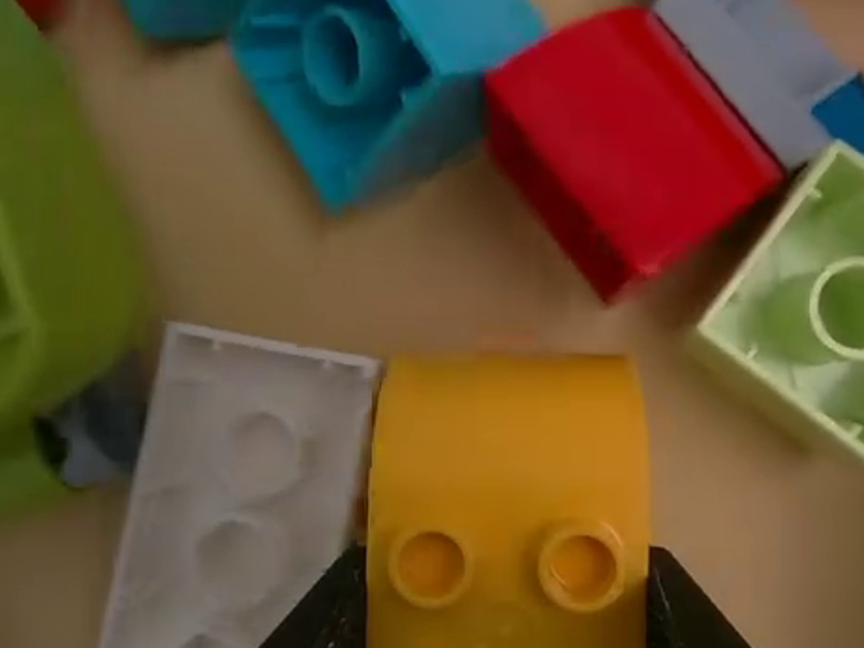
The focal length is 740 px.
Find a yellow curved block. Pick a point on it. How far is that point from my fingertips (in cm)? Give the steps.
Where the fingertips would meet: at (496, 590), depth ~ 9.5 cm
Yellow curved block: at (508, 485), depth ~ 8.3 cm
Ahead = object depth - fingertip depth = 8.3 - 9.5 = -1.2 cm
Right of the fingertips ~ 0.1 cm
Down from the fingertips ~ -1.6 cm
Total distance = sqrt(ahead**2 + right**2 + down**2) = sqrt((-1.2)**2 + 0.1**2 + (-1.6)**2) = 2.0 cm
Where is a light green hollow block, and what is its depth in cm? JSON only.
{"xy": [863, 312], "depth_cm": 9.9}
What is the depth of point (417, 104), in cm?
9.4
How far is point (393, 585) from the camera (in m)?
0.079
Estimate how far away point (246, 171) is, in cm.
12.2
